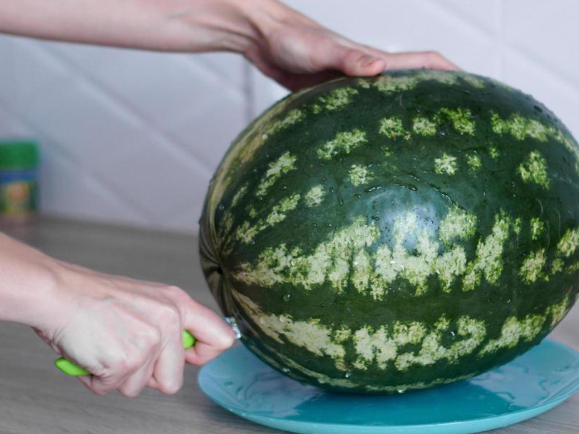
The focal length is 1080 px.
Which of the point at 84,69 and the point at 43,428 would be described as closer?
the point at 43,428

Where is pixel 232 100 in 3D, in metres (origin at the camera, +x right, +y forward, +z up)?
(-0.09, 1.69, 0.18)

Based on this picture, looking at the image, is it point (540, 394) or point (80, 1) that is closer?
point (540, 394)

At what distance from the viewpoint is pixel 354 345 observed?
0.86 m

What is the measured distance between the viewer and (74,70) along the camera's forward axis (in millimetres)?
1867

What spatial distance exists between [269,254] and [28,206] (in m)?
1.13

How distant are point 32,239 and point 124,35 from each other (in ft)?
2.17

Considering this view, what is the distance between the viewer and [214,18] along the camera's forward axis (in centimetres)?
119

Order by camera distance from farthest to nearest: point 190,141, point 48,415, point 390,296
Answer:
point 190,141 > point 48,415 > point 390,296

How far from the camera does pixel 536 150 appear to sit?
0.90 meters

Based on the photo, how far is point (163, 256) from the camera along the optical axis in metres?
1.64

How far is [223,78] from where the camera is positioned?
170 cm

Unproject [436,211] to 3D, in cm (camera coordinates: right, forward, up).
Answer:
(11, 84, 0)

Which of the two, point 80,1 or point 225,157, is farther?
point 80,1

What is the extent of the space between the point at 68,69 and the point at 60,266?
1126 mm

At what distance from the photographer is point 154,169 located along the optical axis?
5.94 feet

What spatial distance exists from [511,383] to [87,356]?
0.40 meters

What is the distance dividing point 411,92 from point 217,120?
32.6 inches

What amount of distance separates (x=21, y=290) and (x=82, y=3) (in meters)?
0.48

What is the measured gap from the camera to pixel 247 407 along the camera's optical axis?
0.95 metres

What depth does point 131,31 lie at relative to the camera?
1.19 meters

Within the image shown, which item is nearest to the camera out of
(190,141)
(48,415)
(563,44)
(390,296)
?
(390,296)

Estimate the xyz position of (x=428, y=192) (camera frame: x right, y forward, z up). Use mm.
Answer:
(109, 845, 20)
